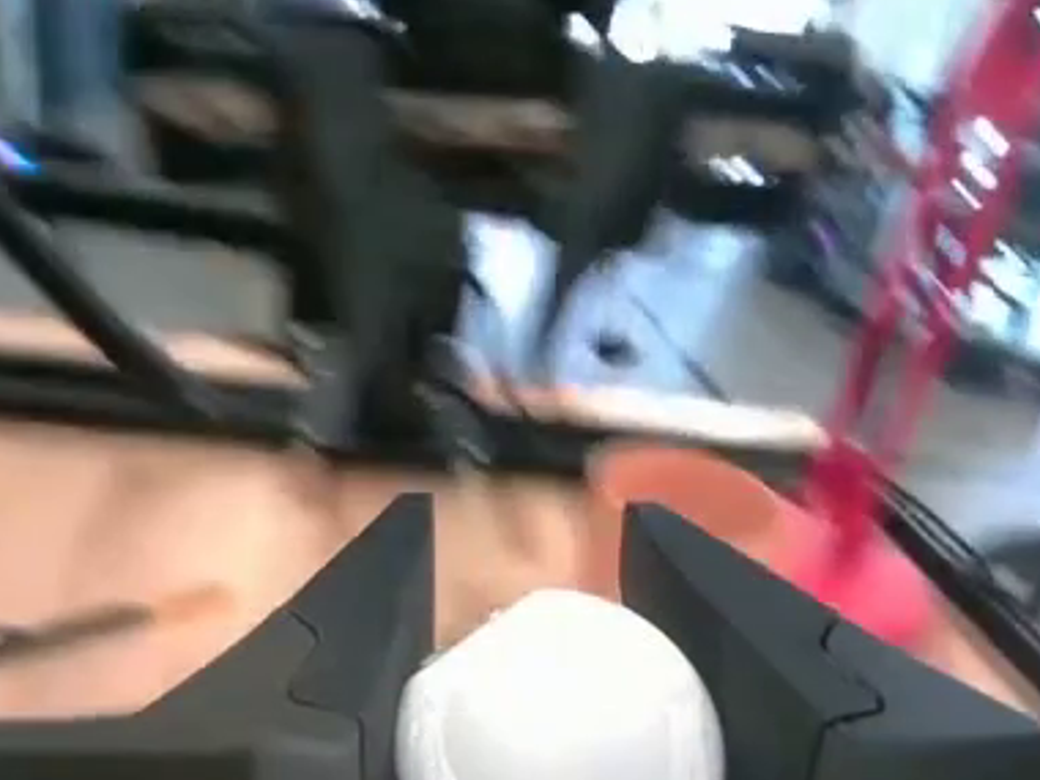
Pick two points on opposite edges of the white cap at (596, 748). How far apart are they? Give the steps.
True size ~ 2.7 cm
Edge pixels: (395, 748), (721, 748)
Size in the image = 721 - 395 = 326 px
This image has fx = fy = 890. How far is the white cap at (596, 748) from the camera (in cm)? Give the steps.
Depth = focal length * true size / size in the image = 890 * 2.7 / 326 = 7.4 cm
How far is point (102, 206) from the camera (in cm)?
92.7
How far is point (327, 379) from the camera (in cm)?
64.1
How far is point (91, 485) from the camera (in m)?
0.514
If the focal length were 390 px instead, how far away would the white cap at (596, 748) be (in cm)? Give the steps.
Depth = focal length * true size / size in the image = 390 * 2.7 / 326 = 3.2 cm
